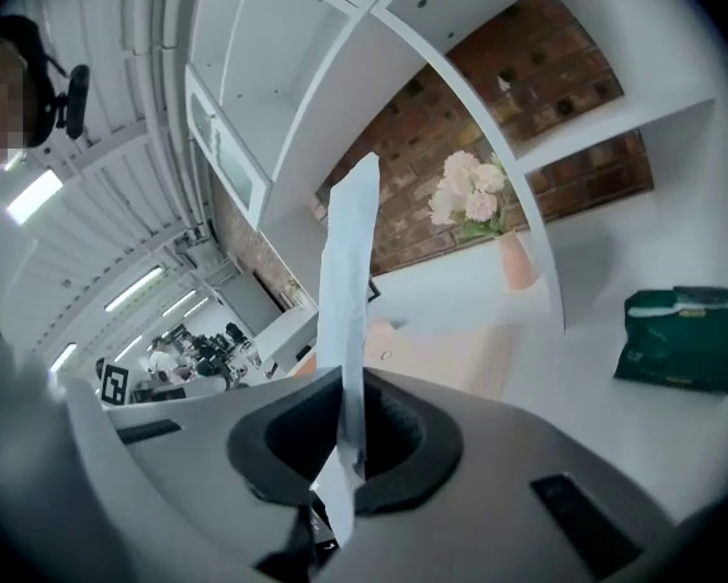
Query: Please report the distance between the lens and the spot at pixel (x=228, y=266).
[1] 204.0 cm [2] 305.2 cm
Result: 2
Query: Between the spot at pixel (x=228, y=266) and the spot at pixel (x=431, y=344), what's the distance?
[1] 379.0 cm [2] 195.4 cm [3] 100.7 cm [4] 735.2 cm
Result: 1
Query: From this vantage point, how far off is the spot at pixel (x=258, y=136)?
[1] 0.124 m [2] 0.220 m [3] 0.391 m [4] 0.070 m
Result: 3
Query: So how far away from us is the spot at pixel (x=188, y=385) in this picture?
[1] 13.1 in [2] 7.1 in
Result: 2
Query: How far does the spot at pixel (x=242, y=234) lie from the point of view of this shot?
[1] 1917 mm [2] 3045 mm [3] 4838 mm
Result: 1
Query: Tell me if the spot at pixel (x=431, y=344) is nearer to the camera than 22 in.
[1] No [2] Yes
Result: 2
